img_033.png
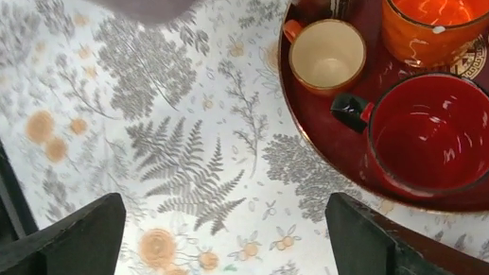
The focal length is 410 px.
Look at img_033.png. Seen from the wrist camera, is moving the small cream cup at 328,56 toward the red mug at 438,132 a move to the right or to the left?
right
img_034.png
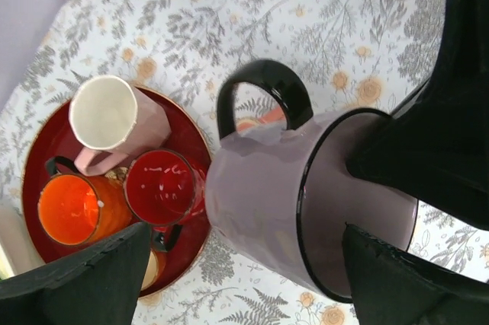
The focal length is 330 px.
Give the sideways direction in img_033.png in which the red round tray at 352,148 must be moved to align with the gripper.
left
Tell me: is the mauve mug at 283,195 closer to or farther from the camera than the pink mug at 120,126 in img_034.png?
closer
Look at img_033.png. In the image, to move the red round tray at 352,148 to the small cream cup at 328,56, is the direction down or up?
up
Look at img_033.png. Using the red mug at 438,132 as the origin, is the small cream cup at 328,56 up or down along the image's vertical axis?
up
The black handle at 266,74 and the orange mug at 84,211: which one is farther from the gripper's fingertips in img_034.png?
the orange mug
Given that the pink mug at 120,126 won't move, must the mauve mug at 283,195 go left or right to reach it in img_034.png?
left
